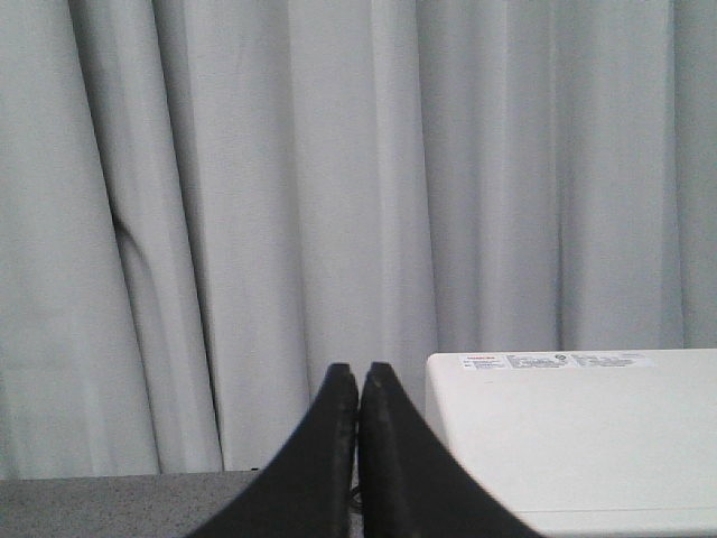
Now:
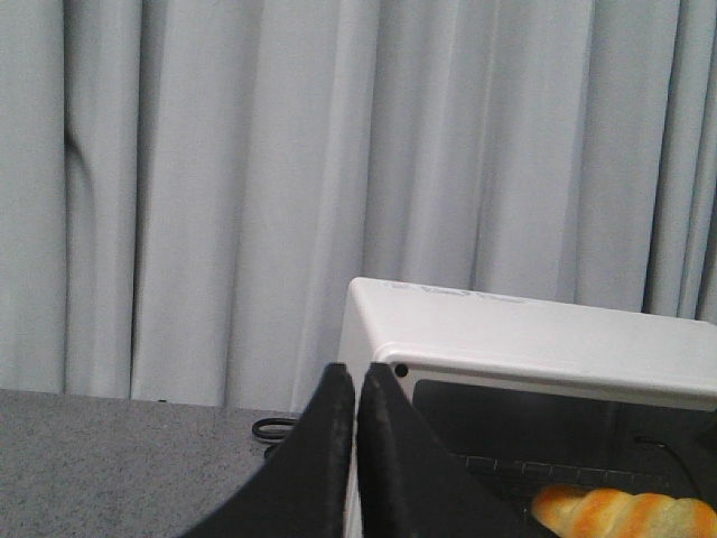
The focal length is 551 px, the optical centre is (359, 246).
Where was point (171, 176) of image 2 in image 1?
[224, 246]
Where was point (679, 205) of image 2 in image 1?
out of view
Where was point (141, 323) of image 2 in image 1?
[219, 395]
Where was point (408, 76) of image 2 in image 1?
[459, 91]
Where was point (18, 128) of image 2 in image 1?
[67, 223]
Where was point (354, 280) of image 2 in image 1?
[431, 356]
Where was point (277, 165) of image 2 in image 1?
[330, 212]
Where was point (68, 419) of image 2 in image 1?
[166, 504]
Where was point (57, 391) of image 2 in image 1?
[152, 468]
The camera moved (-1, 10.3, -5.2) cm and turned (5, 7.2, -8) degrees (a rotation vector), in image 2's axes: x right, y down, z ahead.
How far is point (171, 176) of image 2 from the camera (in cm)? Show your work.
Same point in image 1: (224, 246)
Lens distortion: small
Corrected for the turn = (224, 246) rotated by (-5, -7.2, 8) degrees = (146, 270)
Shift in y = 270 - 176 = 94 px
Pixels from centre = 270 - 246 = 24 px
Depth = (focal length × move down - pixels from centre × move ahead) / shift = (551 × 10.3 - 24 × (-5.2)) / 94 = (5675.3 - (-124.8)) / 94 = 5800.1 / 94 = 61.7 cm
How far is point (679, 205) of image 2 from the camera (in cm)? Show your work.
Same point in image 1: out of view, so can't triangulate
Depth by eye ≈ 68.9 cm
